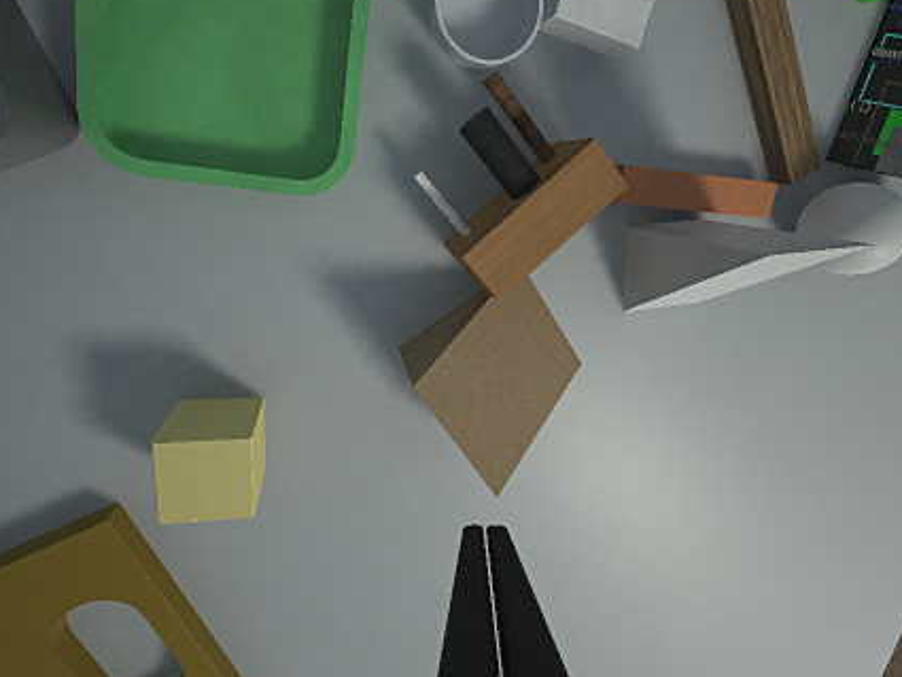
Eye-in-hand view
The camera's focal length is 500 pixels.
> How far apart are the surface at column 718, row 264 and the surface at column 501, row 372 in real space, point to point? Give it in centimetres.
11.4 centimetres
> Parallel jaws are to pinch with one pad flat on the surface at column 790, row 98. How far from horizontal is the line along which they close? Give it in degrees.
90°
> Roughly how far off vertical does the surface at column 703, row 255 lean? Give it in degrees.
0°
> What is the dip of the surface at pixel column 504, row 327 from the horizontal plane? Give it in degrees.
32°
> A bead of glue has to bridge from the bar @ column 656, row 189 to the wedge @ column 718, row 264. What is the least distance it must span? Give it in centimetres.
0.5 centimetres
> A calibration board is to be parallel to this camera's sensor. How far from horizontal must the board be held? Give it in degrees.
24°
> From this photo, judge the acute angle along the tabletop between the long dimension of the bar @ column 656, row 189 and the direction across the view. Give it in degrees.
7°
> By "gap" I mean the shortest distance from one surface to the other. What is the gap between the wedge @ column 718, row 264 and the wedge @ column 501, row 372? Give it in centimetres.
3.8 centimetres
